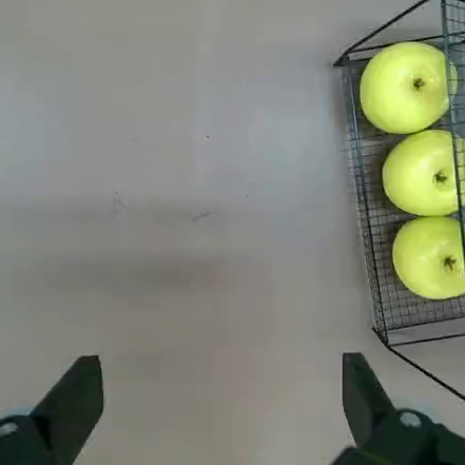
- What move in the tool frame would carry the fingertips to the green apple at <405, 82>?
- 19 cm to the right / 17 cm up / 33 cm forward.
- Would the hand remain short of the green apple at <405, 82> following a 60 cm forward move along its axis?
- No.
